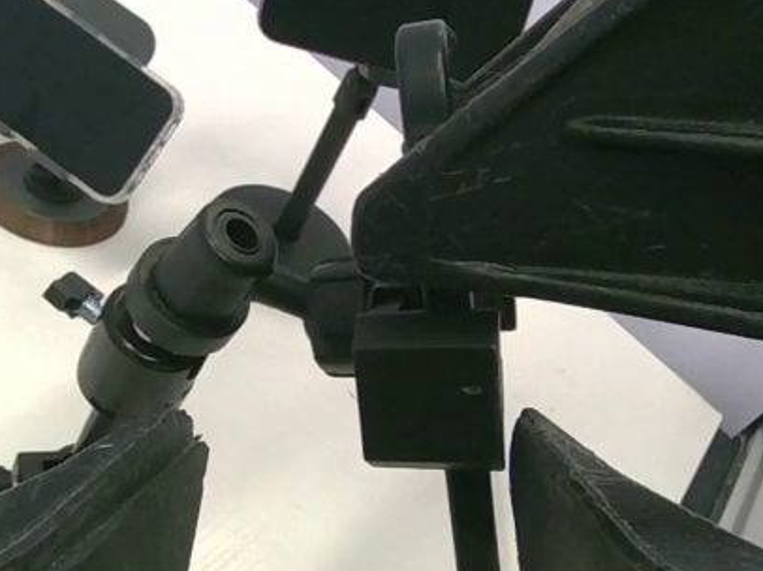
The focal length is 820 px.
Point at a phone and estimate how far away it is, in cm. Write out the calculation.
Location: (93, 113)
Edge pixels: (9, 133), (87, 29)
Apparent span = √((87 − 9)² + (133 − 29)²) = 130 px
Real span ≈ 7.2 cm
Distance = focal length × real span ÷ apparent span = 820 × 7.2 ÷ 130 = 45.4 cm
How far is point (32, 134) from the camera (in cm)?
45.2
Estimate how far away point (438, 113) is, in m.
0.126
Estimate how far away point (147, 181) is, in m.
0.569
